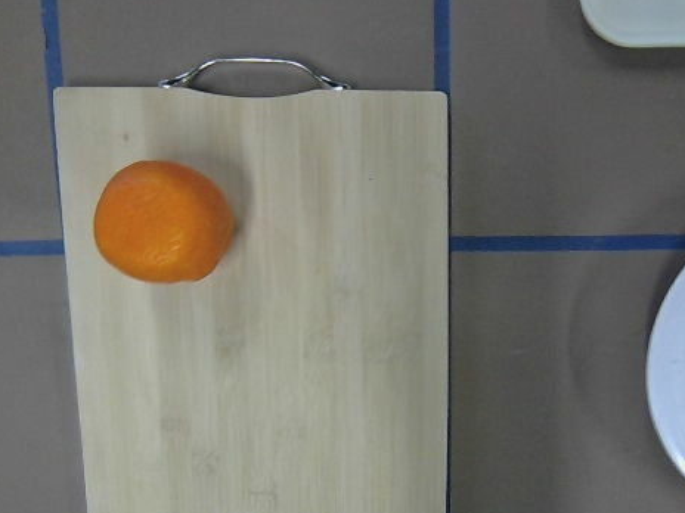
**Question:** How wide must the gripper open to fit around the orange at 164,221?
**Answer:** 7.3 centimeters

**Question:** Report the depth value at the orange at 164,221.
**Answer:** 36.7 centimeters

